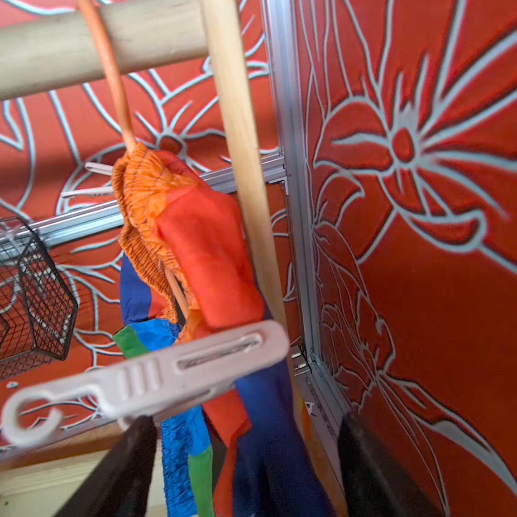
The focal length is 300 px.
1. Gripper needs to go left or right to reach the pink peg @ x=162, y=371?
left
